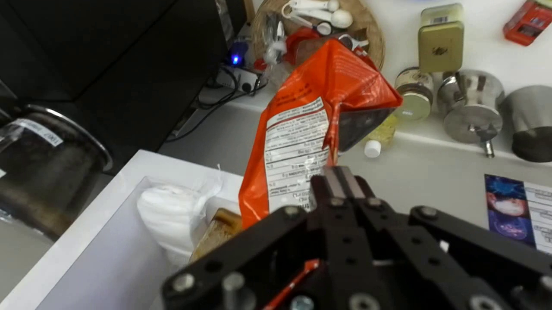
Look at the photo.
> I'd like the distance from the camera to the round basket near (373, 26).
About 0.646 m from the camera.
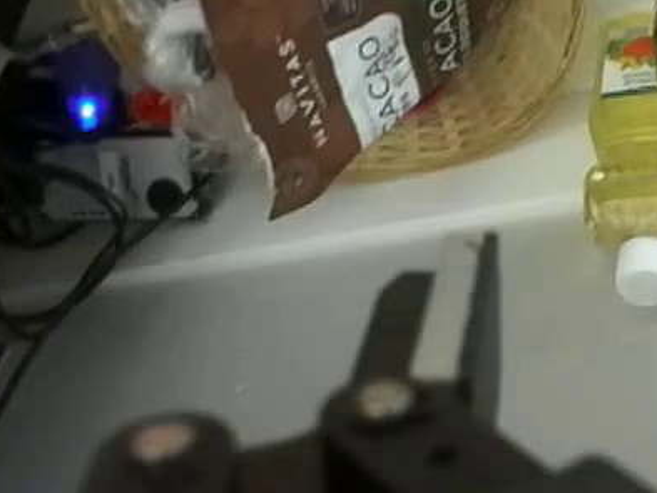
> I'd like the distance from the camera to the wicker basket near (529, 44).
About 0.732 m from the camera.
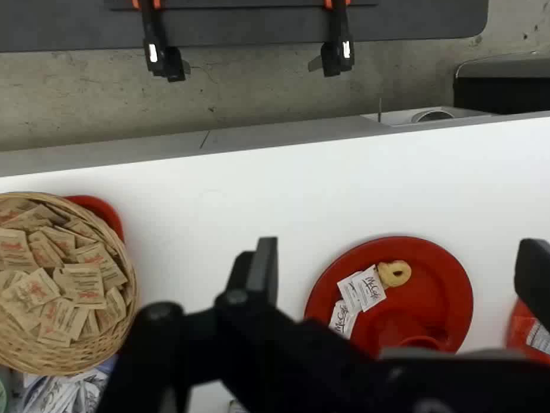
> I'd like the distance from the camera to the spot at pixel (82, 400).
About 0.569 m from the camera.
